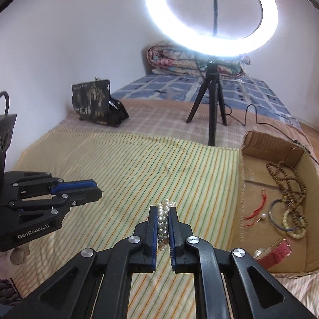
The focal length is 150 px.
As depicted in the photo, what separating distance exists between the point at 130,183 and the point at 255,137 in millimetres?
272

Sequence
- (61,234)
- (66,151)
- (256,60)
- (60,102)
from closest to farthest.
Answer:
(61,234)
(66,151)
(60,102)
(256,60)

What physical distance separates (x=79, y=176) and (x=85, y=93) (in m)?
0.301

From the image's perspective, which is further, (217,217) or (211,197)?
(211,197)

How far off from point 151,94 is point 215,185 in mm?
567

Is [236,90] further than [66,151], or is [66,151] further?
[236,90]

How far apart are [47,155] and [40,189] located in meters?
0.308

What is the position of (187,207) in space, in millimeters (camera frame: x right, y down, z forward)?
(43, 75, 228)

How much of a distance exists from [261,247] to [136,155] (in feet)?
0.974

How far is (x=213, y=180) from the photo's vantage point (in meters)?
0.263

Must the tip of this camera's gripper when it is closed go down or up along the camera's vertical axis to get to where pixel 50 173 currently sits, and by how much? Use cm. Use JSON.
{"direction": "up", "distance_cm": 3.0}

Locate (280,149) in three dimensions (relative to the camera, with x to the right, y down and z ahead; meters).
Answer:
(0.263, -0.028, 0.252)

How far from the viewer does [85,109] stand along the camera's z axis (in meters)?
0.465

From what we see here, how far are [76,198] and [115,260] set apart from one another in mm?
107

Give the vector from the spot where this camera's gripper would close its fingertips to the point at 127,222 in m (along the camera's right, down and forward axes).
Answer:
(-0.051, 0.052, 0.093)

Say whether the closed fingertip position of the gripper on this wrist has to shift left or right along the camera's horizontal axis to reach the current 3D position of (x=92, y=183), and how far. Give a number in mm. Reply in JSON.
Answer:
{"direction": "left", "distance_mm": 84}

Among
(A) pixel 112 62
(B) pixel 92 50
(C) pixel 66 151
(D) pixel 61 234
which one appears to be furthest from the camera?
(A) pixel 112 62

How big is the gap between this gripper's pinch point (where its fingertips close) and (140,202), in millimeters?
124

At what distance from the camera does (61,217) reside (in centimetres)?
11.0

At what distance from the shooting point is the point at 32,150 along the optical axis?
1.322 ft

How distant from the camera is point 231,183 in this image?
253 mm

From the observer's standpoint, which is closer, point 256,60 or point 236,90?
point 236,90

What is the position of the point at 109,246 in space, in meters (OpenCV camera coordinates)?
(-0.076, 0.128, 0.189)

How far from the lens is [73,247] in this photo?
18.6 cm

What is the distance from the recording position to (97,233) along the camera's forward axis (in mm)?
204

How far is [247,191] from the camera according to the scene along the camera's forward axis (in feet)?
0.763

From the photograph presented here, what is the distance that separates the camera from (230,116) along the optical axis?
17.59 inches
